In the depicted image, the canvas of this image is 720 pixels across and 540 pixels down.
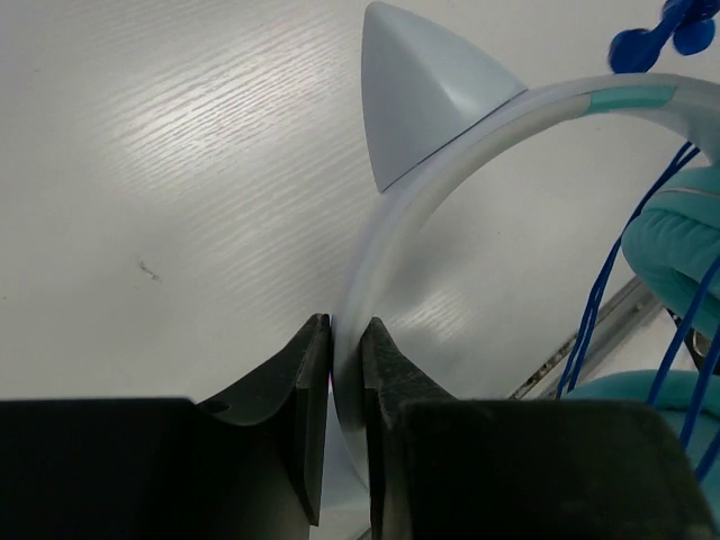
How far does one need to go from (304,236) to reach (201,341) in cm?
7.8

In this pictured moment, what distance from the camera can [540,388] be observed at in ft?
1.00

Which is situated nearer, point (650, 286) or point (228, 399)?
point (228, 399)

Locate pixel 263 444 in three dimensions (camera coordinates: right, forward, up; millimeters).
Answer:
(-12, 53, -20)

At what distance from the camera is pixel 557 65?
0.32m

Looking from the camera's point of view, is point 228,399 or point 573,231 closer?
point 228,399

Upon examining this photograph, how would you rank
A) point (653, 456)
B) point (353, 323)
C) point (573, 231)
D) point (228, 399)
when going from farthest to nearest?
point (573, 231) > point (353, 323) > point (228, 399) > point (653, 456)

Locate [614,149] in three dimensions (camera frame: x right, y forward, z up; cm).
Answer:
(19.4, 33.6, 9.8)

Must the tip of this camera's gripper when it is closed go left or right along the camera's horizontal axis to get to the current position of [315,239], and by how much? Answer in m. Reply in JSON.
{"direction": "left", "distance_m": 0.021}

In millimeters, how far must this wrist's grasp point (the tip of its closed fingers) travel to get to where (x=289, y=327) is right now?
100

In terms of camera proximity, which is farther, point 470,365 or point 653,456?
point 470,365

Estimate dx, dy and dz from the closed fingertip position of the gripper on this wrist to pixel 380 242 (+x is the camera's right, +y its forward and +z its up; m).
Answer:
(0.011, -0.031, 0.025)

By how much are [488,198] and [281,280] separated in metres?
0.15

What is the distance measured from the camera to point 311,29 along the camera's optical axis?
0.25 m

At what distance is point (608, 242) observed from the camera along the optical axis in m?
0.33

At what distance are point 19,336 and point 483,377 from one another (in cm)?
25.4

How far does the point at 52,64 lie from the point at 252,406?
21.8 centimetres

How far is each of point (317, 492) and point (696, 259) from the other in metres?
0.13

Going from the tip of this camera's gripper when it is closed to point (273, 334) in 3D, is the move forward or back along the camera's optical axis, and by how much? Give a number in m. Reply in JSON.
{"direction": "forward", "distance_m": 0.089}

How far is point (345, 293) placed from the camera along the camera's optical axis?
4.89 inches

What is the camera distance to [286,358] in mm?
103

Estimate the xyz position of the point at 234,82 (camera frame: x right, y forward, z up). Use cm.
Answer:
(-6.9, 23.4, 10.4)

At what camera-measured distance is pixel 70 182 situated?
20.5 centimetres

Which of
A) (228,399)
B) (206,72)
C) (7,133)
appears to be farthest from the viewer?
(206,72)

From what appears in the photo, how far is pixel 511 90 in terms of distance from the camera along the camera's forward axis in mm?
116

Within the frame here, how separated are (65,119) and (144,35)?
0.06 m

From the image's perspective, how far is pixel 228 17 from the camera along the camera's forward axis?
0.23 metres
